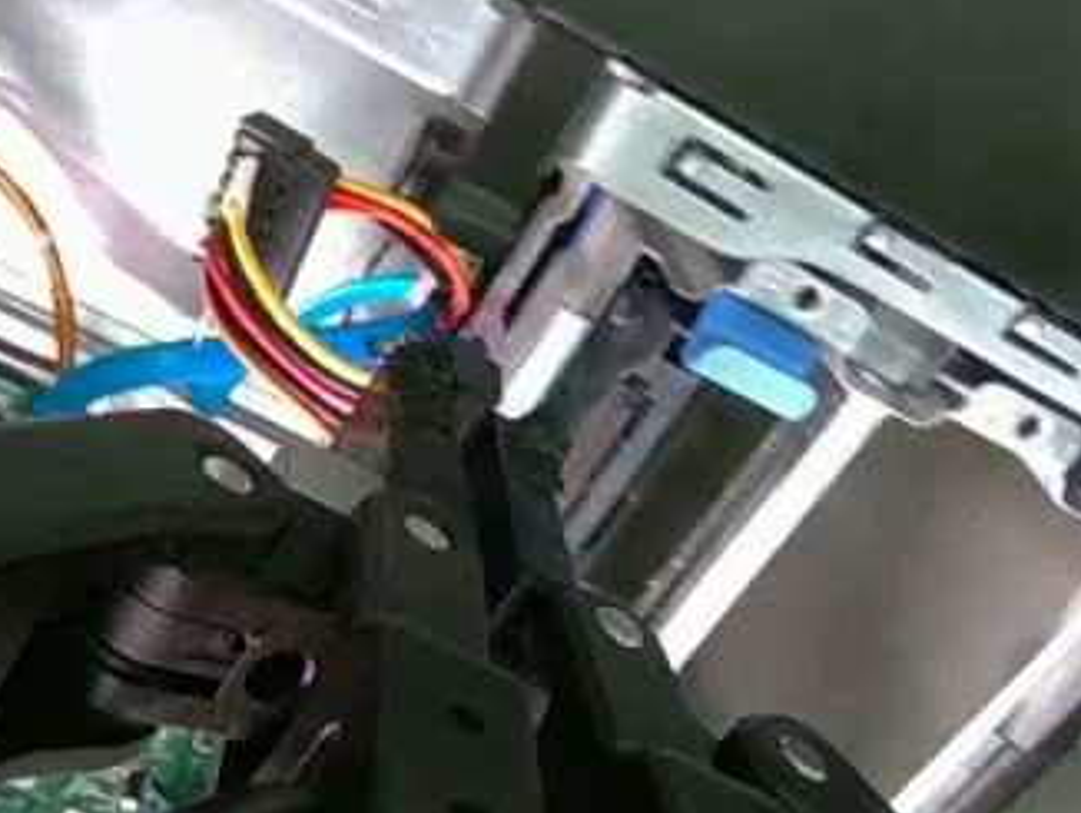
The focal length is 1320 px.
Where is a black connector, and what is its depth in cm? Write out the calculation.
Pixel: (280, 180)
Edge pixels: (223, 179), (320, 221)
Size in the image = sqrt((320 - 223)^2 + (221 - 179)^2) = 106 px
Actual size: about 1.5 cm
Depth = focal length * actual size / size in the image = 1320 * 1.5 / 106 = 18.7 cm
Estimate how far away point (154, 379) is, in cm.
22.0
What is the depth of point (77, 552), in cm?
9.5
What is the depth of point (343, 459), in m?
0.135
